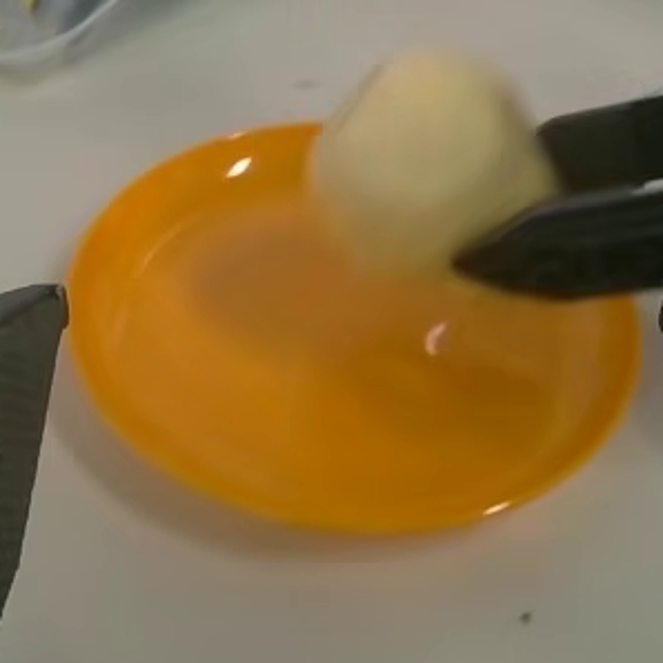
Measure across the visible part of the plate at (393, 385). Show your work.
Actual size ~ 18.3 cm
Edge pixels: (94, 218), (562, 480)
Apparent size = sqrt((562 - 94)**2 + (480 - 218)**2) = 536 px
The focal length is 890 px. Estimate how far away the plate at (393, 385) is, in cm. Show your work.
Distance from the camera = focal length * actual size / apparent size = 890 * 18.3 / 536 = 30.4 cm
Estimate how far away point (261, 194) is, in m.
0.364
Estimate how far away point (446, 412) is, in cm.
27.9
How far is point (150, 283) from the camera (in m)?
0.321
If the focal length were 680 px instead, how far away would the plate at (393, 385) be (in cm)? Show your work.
Distance from the camera = focal length * actual size / apparent size = 680 * 18.3 / 536 = 23.2 cm
